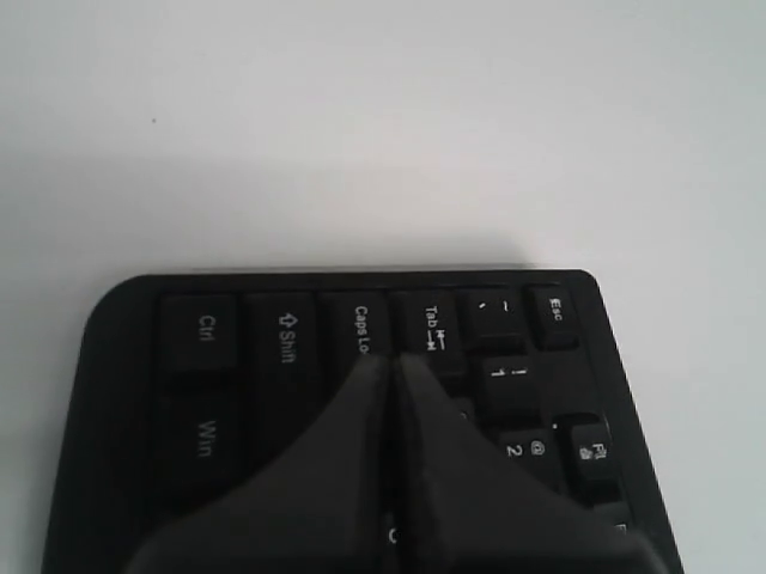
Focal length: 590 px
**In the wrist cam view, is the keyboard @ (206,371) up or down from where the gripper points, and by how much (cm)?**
up: 0.5

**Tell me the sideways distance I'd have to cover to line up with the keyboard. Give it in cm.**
left: 4.1

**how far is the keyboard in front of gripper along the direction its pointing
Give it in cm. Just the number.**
1.5

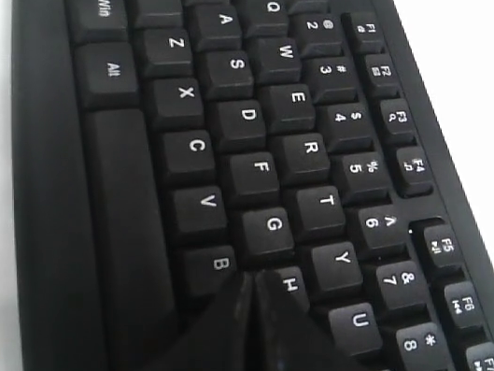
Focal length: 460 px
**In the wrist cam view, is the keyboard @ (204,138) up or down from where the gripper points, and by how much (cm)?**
up: 4.2

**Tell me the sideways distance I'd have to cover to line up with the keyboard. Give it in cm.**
left: 1.4

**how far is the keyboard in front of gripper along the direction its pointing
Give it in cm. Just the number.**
3.9

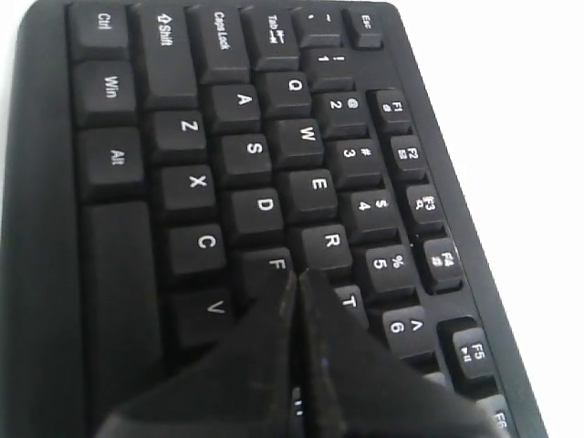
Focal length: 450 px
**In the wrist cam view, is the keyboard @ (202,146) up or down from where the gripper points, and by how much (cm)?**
up: 4.1

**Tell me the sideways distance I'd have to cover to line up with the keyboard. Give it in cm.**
left: 2.8

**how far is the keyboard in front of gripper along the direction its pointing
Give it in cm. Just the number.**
3.3

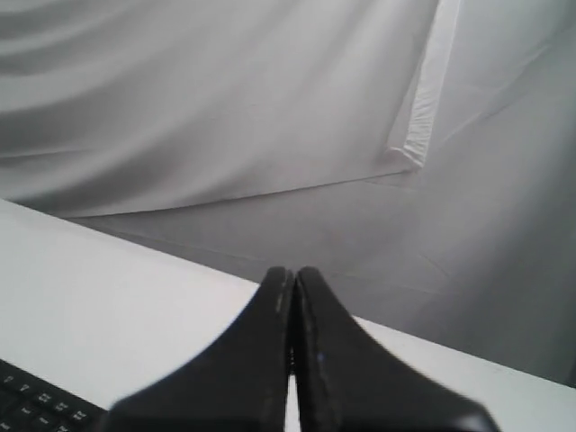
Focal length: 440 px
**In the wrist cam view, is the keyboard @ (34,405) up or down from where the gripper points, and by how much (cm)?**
down: 21.8

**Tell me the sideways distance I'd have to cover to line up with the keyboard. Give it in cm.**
left: 21.0

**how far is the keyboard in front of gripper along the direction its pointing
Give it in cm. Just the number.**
19.0

